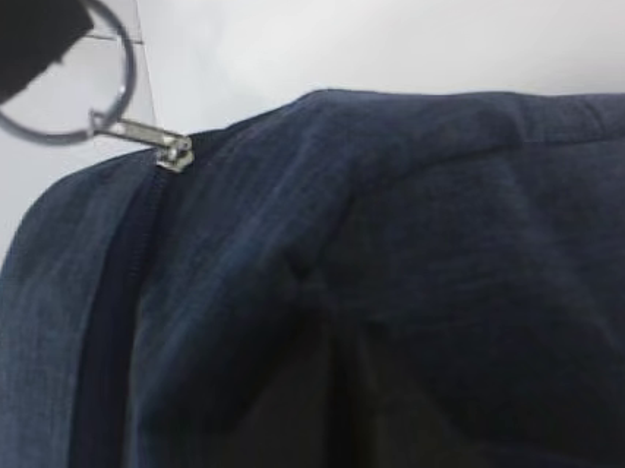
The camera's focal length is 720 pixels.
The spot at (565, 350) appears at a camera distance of 119 millimetres.
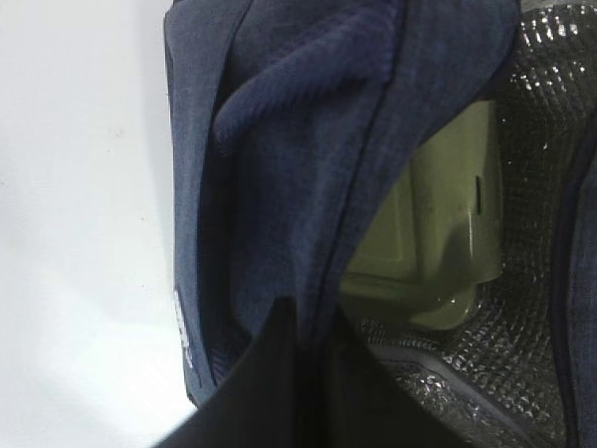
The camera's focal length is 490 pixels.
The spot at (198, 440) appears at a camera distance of 66 millimetres.
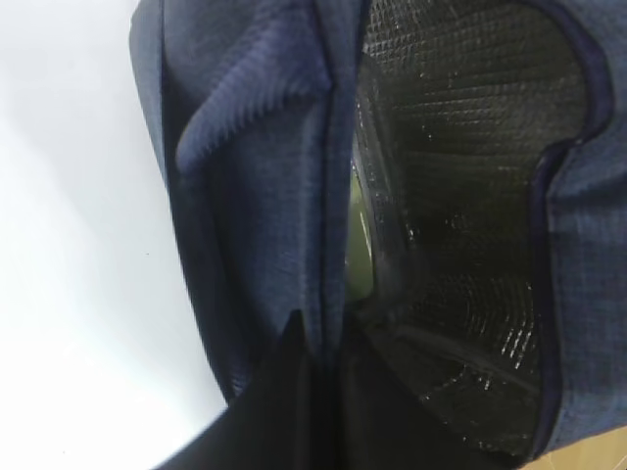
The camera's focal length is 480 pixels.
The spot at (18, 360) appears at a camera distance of 191 millimetres.
